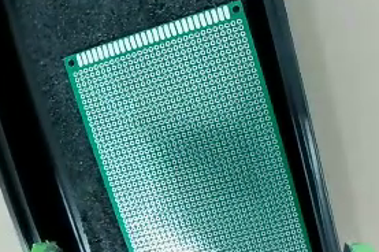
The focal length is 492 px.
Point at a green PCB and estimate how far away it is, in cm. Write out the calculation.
Pixel: (189, 154)
Edges: (106, 188), (278, 134)
Size in pixels = sqrt((278 - 106)^2 + (188 - 134)^2) = 180 px
Physical size ≈ 8.0 cm
Depth = focal length * physical size / size in pixels = 492 * 8.0 / 180 = 21.9 cm
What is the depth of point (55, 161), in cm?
22.0
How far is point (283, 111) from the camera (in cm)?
19.8
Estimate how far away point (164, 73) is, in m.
0.205
